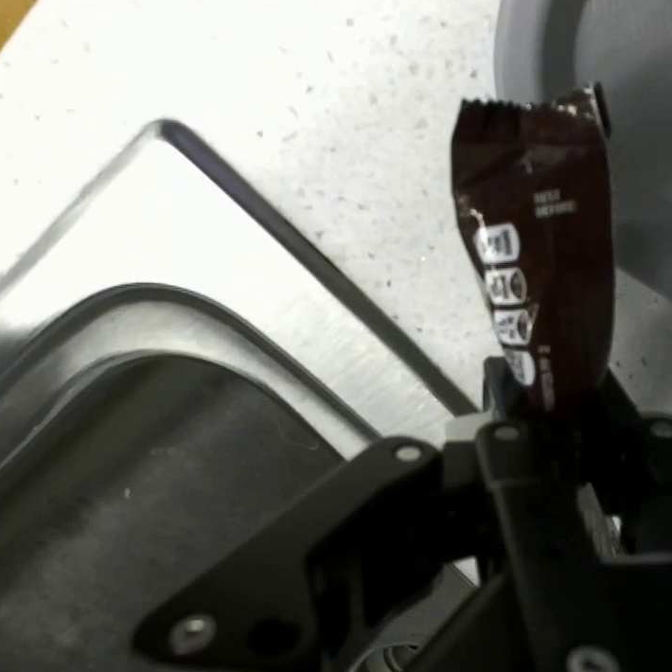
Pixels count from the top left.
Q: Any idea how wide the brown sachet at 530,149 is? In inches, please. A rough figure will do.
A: 1 in
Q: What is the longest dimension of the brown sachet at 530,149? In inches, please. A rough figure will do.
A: 2 in
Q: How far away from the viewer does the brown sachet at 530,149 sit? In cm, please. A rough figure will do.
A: 12 cm
